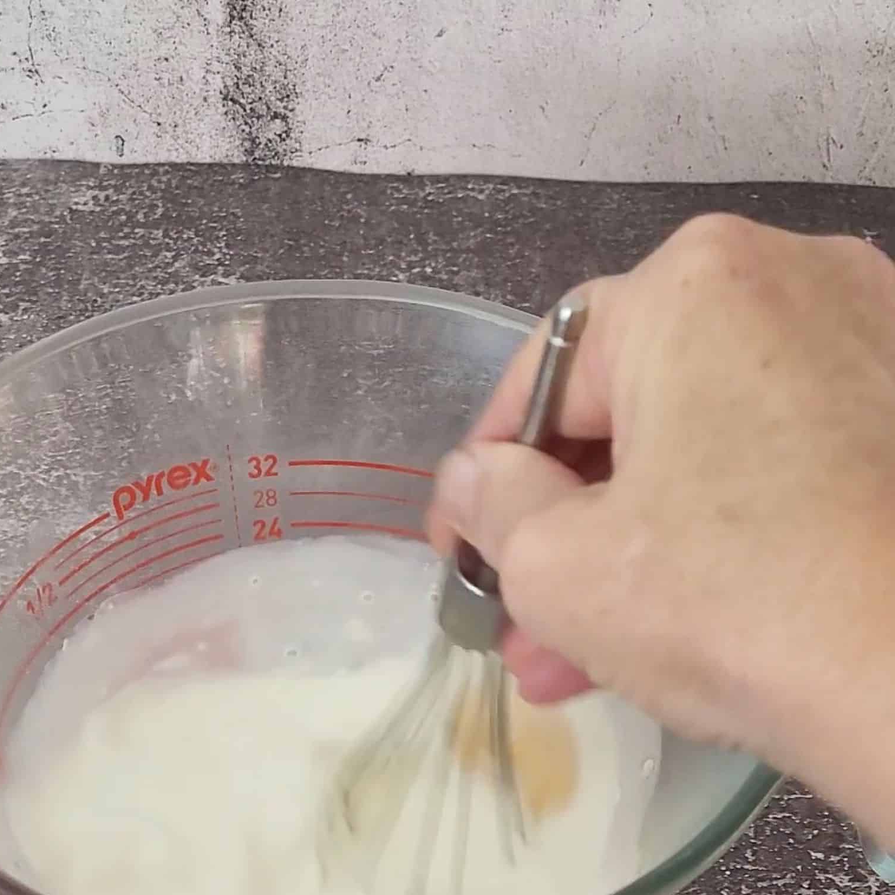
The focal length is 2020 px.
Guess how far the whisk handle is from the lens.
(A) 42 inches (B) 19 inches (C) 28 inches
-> B
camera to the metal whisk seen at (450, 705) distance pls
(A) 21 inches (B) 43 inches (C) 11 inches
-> A
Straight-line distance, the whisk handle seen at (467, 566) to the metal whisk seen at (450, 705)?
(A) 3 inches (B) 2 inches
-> A
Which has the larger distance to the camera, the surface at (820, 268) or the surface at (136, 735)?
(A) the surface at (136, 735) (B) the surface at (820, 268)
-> A
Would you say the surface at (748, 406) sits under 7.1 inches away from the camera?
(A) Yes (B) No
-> B
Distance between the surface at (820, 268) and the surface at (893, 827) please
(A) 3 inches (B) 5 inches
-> B
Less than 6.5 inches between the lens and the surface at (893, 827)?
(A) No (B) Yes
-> A
